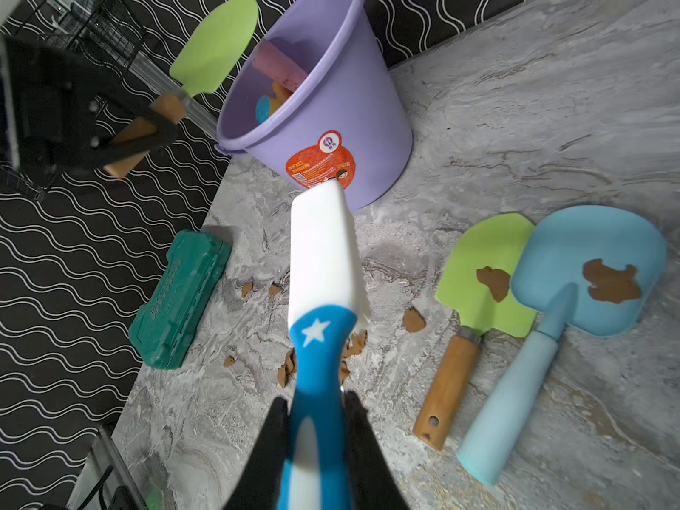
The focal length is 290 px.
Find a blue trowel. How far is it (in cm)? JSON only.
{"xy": [579, 236], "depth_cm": 21.9}
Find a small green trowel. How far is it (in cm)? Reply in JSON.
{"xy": [490, 274], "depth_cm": 25.3}
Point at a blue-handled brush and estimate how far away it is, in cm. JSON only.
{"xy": [324, 251], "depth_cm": 14.1}
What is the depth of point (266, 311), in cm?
43.2
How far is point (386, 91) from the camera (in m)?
0.31
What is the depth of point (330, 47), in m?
0.23
